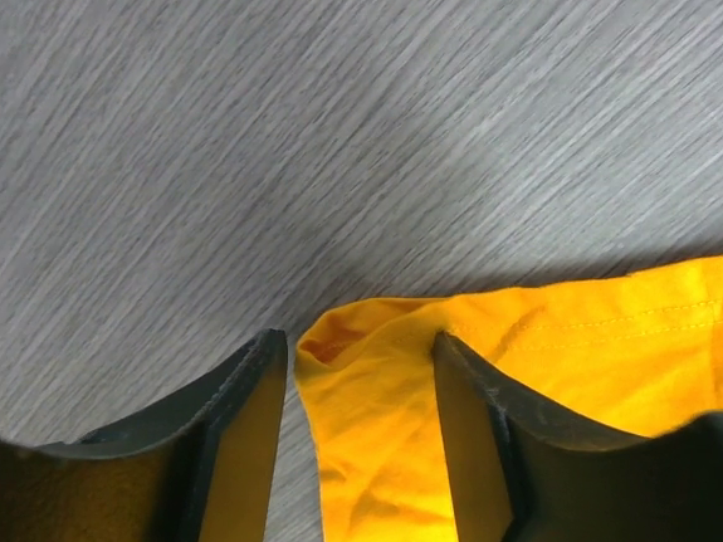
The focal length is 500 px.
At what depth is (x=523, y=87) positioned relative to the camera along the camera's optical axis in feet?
0.430

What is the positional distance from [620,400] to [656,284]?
37 millimetres

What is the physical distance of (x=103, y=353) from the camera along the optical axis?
0.543ft

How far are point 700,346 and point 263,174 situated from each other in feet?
0.449

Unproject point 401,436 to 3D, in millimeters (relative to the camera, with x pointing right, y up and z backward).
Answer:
(13, -55, -161)

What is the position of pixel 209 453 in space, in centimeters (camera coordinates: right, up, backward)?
(-2.3, -2.8, -7.5)

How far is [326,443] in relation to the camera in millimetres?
164

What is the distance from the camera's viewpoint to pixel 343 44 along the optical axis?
0.434 ft

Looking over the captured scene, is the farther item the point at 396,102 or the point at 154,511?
the point at 396,102

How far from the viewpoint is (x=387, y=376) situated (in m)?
0.154

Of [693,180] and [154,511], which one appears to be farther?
[693,180]

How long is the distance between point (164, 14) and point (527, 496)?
143mm

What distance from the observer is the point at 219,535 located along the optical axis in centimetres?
8.0

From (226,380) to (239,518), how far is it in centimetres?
2.6

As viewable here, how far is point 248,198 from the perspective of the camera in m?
0.146

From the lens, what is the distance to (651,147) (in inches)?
5.21

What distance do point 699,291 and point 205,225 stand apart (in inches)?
5.69

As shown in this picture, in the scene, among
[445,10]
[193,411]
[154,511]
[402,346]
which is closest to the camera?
[154,511]

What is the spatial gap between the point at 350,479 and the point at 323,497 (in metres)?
0.012

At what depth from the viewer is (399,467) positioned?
0.164 meters

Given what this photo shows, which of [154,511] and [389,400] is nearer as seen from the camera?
[154,511]

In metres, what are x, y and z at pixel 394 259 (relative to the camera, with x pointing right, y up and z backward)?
(0.010, 0.003, -0.147)

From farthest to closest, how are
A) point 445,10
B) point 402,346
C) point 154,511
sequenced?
point 402,346 → point 445,10 → point 154,511
